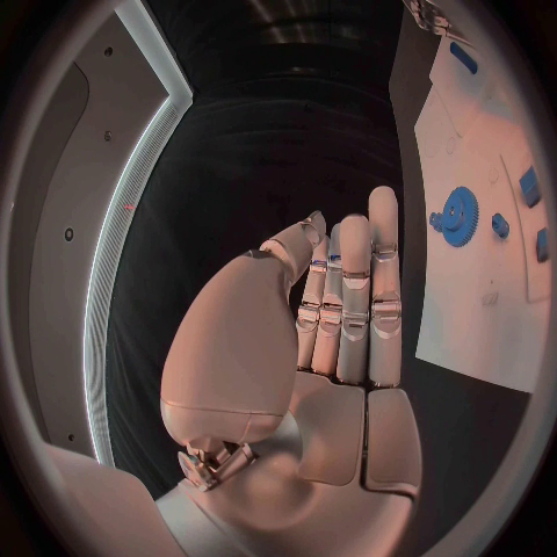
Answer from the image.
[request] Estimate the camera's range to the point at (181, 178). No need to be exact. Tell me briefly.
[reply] Maybe 0.78 metres.
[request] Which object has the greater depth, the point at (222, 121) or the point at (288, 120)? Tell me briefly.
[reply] The point at (222, 121), it's more distant.
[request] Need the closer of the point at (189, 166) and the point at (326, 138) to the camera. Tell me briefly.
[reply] The point at (326, 138) is closest.
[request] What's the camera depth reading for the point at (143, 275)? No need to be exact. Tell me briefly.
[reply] Roughly 0.75 metres from the viewpoint.
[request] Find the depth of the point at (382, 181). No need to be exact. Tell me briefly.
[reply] Close to 0.51 metres.
